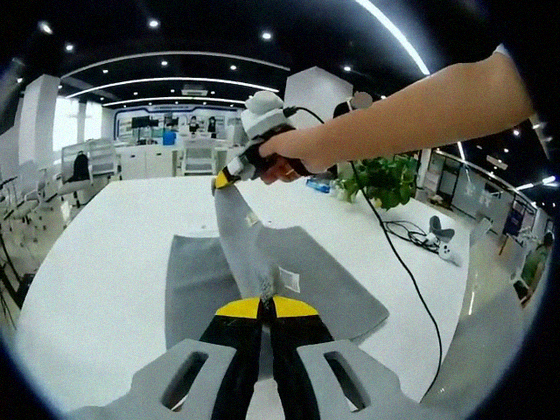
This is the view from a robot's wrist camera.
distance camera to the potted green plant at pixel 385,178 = 68 cm
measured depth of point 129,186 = 69 cm
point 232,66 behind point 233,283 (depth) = 287 cm
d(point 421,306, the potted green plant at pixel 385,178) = 56 cm
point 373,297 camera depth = 32 cm
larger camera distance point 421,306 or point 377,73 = point 377,73
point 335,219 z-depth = 69 cm
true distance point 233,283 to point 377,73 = 389 cm
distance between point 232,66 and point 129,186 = 413 cm
